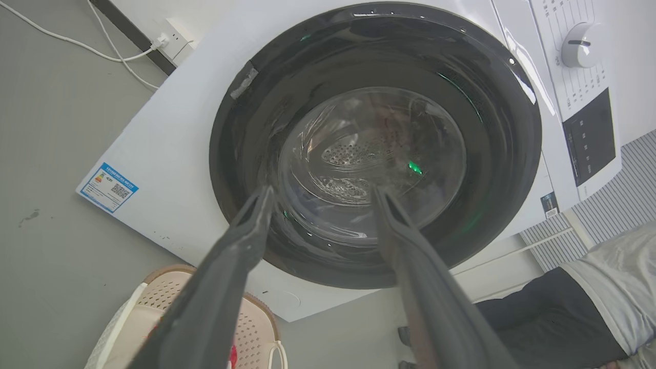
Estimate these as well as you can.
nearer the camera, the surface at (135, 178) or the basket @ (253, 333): the surface at (135, 178)
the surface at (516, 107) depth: 335 millimetres
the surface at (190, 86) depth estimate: 351 millimetres
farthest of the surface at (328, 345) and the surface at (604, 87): the surface at (328, 345)
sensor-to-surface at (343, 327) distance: 941 millimetres
